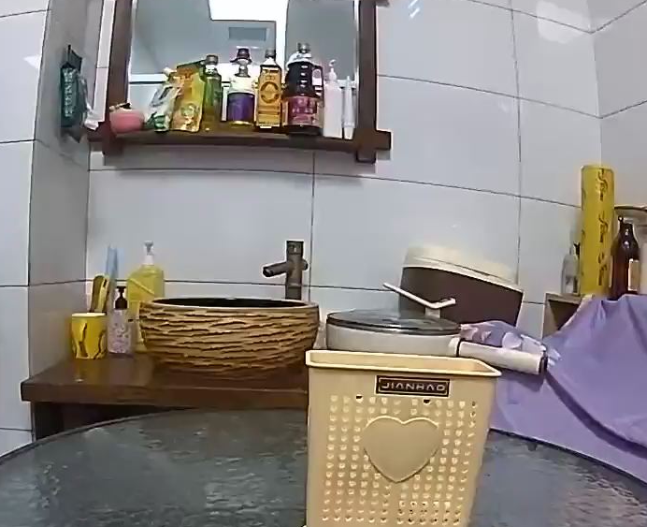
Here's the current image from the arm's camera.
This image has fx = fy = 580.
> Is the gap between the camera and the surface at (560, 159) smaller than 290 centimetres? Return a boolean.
True
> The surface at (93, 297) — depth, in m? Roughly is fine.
1.37 metres
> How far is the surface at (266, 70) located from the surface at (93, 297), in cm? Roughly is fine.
73 centimetres
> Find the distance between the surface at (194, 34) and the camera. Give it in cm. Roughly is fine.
148 centimetres
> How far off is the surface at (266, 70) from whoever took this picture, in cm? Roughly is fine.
141 centimetres
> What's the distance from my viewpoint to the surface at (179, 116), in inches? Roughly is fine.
54 inches
